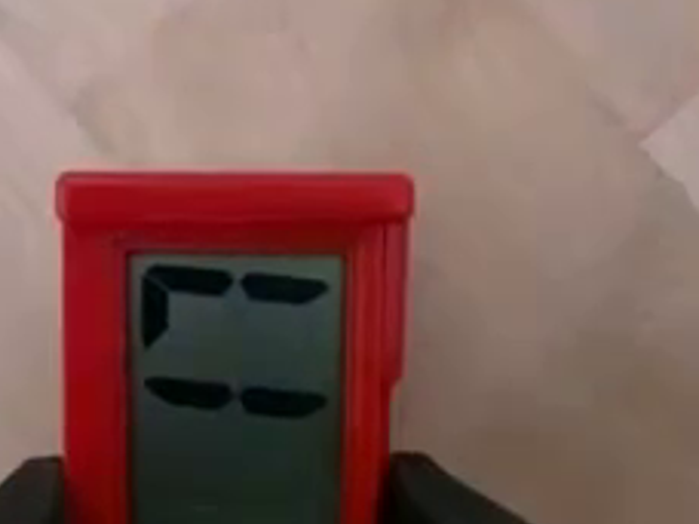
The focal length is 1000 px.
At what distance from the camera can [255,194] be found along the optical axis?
3.71 inches

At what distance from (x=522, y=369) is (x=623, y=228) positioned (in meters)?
0.020

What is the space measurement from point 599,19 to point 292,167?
3.8 centimetres

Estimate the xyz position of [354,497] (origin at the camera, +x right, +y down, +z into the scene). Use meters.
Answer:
(0.000, 0.023, 0.098)

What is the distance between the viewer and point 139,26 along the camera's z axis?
0.121 m

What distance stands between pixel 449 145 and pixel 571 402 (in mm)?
33

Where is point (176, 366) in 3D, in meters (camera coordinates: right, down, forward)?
(-0.017, 0.010, 0.097)

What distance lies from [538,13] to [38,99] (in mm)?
60

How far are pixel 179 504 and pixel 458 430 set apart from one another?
38 millimetres

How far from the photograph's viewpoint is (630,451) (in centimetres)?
12.3

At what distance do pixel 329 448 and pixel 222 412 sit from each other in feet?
0.036

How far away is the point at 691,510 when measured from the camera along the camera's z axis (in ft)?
0.405

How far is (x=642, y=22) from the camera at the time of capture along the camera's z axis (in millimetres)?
125

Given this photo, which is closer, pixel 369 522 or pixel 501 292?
pixel 369 522

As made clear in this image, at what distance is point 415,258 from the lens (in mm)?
122

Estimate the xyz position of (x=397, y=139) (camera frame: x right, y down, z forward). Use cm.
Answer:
(0.5, -1.4, 12.2)

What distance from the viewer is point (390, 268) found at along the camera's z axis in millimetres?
99

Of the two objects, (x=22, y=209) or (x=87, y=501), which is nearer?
(x=87, y=501)

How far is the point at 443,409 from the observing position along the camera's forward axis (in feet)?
0.400

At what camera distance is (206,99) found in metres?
0.121

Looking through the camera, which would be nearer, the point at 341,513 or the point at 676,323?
the point at 341,513
